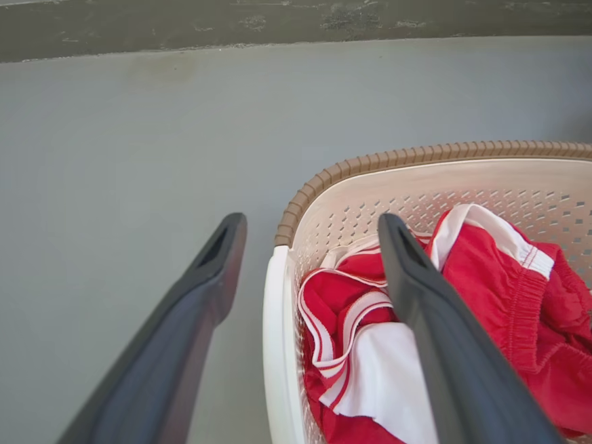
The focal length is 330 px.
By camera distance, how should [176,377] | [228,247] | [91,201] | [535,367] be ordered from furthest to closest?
[91,201] > [535,367] > [228,247] > [176,377]

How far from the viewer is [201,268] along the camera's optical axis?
83 mm

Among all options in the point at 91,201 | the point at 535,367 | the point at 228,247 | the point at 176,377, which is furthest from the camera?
the point at 91,201

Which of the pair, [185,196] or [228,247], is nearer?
[228,247]

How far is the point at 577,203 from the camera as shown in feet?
0.840

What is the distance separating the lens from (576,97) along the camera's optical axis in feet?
1.283

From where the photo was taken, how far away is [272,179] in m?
0.350

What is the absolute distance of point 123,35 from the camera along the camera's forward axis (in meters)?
0.389

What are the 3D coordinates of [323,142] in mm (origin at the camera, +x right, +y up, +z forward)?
(31, 90, 366)

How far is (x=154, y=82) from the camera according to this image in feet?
1.317

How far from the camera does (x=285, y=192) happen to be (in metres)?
0.342

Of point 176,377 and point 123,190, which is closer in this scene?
point 176,377

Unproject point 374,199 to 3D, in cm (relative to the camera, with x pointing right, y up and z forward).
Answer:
(5.9, 1.7, 24.7)

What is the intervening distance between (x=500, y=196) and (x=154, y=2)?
15.85 inches

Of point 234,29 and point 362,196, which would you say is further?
point 234,29

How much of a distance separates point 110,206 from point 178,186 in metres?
0.071

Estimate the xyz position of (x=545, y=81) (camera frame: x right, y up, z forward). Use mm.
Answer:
(321, 181, 400)

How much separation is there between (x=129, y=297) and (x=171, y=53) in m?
0.310

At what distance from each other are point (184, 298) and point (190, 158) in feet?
1.028

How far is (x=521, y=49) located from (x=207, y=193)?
17.87 inches

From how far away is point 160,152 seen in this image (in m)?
0.364

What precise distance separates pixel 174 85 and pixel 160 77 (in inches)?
0.92

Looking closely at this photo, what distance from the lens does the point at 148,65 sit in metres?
0.412
